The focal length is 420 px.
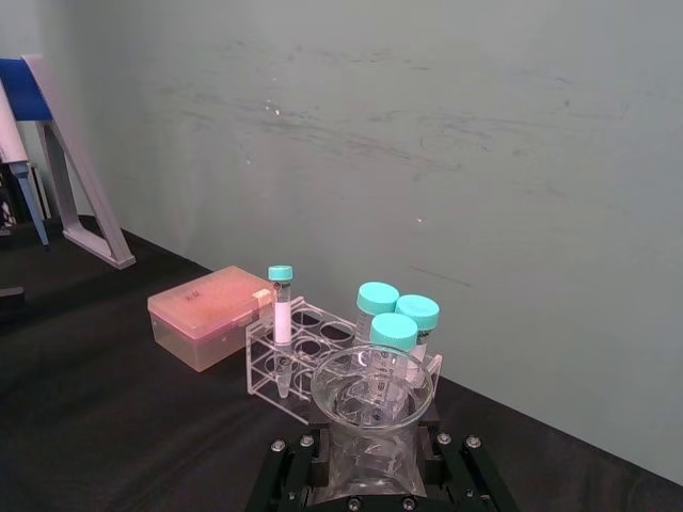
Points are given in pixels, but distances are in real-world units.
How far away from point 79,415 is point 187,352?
10.2cm

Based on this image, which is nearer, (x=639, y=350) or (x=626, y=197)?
(x=626, y=197)

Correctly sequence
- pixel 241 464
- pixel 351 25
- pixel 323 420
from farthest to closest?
pixel 351 25, pixel 241 464, pixel 323 420

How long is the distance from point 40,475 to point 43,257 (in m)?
0.402

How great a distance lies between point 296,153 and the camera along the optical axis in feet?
2.676

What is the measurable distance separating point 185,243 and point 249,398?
84.7cm

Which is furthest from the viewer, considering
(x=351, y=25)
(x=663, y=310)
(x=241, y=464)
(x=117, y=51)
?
(x=117, y=51)

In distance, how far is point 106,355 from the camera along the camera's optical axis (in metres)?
0.433

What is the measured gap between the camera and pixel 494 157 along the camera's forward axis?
606mm

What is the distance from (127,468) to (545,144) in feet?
1.947

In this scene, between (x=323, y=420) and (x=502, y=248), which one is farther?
(x=502, y=248)

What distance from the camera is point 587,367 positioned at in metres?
0.624

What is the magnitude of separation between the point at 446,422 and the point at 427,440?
26.7 cm

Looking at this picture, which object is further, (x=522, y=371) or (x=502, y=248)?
(x=522, y=371)

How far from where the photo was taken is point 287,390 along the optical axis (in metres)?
0.386

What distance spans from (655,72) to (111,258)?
2.414 feet

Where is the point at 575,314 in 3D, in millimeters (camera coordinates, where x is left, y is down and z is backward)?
(-342, 84, -609)

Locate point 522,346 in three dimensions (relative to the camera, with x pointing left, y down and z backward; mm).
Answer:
(-292, 144, -672)

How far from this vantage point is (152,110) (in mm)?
1043

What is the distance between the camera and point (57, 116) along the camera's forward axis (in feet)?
1.735

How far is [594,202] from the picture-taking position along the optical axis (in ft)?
1.808

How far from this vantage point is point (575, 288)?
597mm

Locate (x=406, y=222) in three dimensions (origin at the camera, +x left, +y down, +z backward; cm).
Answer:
(-11.2, -5.9, -72.3)
